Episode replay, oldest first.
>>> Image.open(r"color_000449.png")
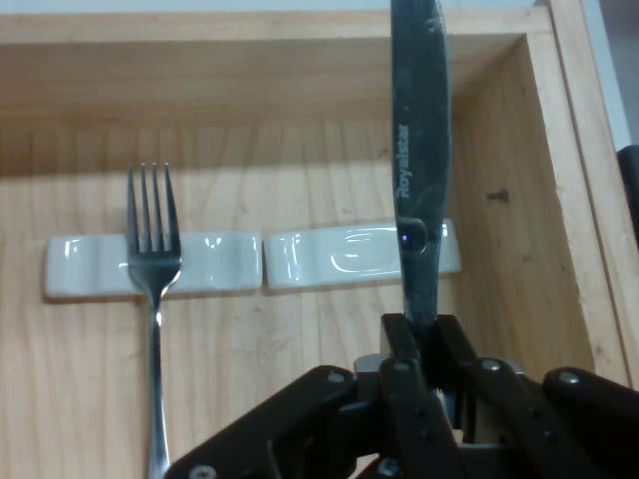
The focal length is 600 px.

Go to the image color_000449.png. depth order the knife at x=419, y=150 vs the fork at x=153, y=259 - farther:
the fork
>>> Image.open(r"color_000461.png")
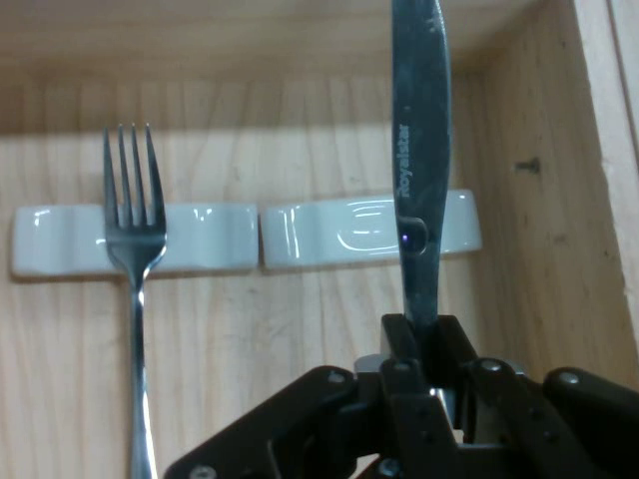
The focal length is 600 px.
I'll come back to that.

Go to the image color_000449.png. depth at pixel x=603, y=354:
27 cm
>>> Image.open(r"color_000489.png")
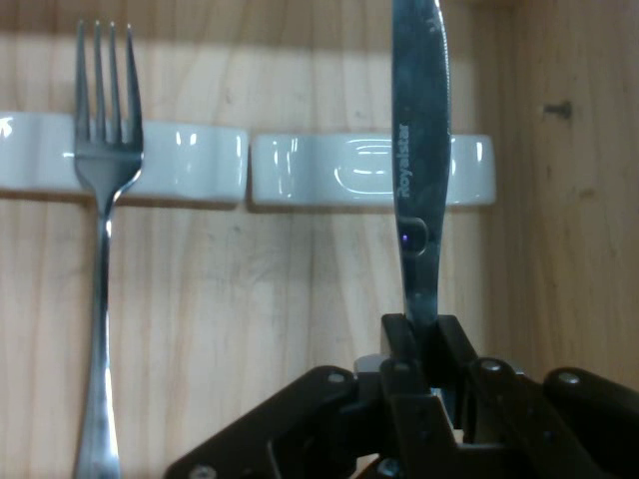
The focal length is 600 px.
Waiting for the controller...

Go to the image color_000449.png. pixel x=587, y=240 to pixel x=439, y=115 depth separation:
12 cm
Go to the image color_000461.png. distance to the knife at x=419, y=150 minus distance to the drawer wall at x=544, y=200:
-13 cm
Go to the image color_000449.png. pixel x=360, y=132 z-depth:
38 cm
